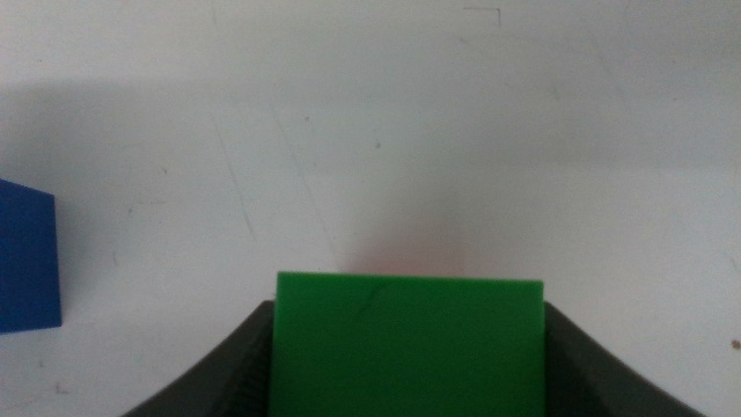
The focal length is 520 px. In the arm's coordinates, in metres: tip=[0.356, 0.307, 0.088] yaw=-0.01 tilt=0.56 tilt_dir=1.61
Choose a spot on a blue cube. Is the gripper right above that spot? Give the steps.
Blue cube: at (29, 271)
Spot straight below the gripper: (399, 347)
Error right in the image ≈ -0.121 m
Error up in the image ≈ 0.020 m
Image right, in the arm's axes = (cos(yaw), sin(yaw)) = (cos(-0.01), sin(-0.01)) = (1.000, -0.010)
Image up, in the arm's axes = (-sin(yaw), cos(yaw)) = (0.010, 1.000)
Move = error right × image right + error up × image up = -0.121 × (1.000, -0.010) + 0.020 × (0.010, 1.000) = (-0.121, 0.021) m
Goal = tip + move = (0.356, 0.307) + (-0.121, 0.021) = (0.235, 0.328) m
Length of the move = √((-0.121)² + 0.021²) = 0.123 m
Lined up (within 0.02 m)? 0.123 ≥ 0.02, so no
